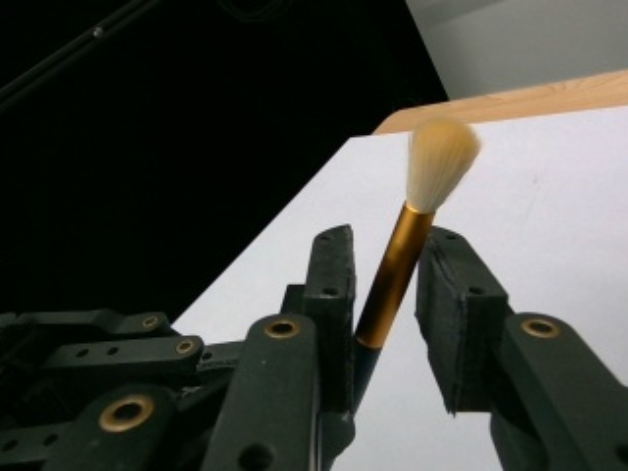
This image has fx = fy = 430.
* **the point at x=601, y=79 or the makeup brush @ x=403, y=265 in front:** makeup brush @ x=403, y=265
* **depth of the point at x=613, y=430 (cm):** 4.5
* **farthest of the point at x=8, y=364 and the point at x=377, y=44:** point at x=377, y=44
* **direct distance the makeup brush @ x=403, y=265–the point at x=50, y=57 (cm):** 130.3
